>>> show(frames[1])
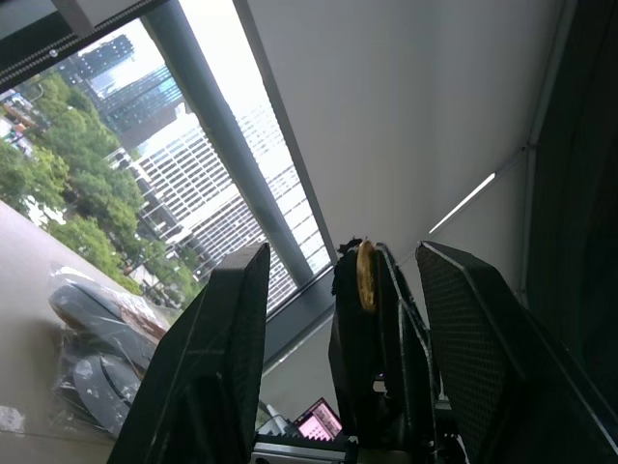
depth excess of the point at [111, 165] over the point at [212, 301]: 105.1cm
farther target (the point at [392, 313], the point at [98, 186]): The point at [98, 186]
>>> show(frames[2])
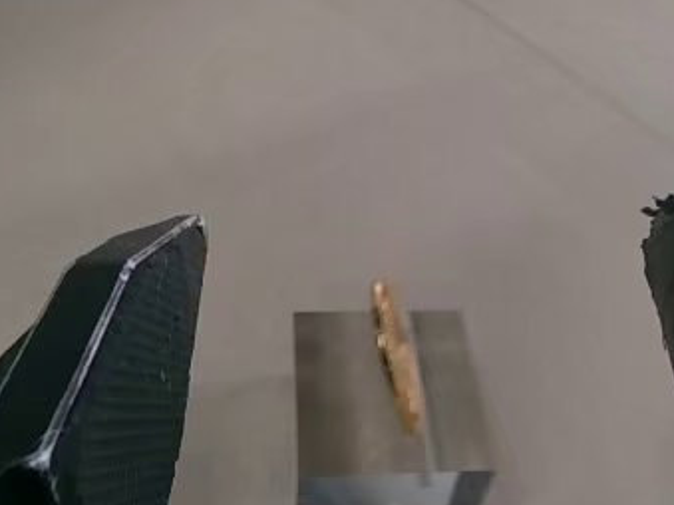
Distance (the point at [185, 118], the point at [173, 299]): 11.6cm
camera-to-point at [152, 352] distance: 8.1cm
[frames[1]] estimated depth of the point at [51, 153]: 103.1cm
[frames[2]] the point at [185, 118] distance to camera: 19.8cm
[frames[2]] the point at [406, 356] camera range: 13.3cm
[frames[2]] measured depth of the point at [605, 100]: 21.7cm
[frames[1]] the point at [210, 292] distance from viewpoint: 7.3cm
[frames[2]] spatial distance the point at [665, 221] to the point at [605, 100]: 13.0cm
